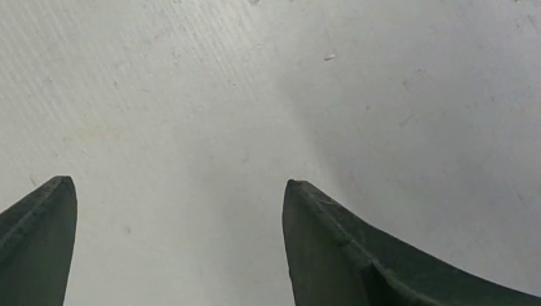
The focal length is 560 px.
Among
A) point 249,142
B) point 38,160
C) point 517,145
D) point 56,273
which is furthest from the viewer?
point 38,160

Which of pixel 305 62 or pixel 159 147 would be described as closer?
pixel 305 62

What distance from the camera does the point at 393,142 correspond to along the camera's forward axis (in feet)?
0.772

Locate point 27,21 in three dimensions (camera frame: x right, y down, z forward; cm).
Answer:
(-11.7, -6.4, 25.4)

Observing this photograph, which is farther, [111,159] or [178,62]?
[111,159]

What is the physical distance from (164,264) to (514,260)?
15.4 centimetres

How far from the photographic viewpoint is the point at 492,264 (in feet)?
0.794

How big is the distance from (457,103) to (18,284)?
0.588 ft

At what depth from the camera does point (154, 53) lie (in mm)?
246

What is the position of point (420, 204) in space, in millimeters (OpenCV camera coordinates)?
(60, 21, 241)

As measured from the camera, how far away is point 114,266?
11.31 inches

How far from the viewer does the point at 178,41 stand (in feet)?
0.792

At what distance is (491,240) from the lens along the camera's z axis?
0.239 metres

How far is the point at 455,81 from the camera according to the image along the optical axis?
22.3 centimetres

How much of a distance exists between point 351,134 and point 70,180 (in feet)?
0.422

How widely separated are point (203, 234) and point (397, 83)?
0.369ft

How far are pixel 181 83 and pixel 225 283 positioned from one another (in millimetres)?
99

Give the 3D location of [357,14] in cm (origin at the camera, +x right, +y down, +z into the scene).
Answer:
(3.3, -5.4, 22.2)

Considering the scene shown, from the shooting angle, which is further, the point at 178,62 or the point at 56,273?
the point at 178,62

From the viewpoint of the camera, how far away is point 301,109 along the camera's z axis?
0.784ft

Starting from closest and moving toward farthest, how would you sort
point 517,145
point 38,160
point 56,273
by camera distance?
point 56,273
point 517,145
point 38,160

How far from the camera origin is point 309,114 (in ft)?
0.783

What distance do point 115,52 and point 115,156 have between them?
52 mm
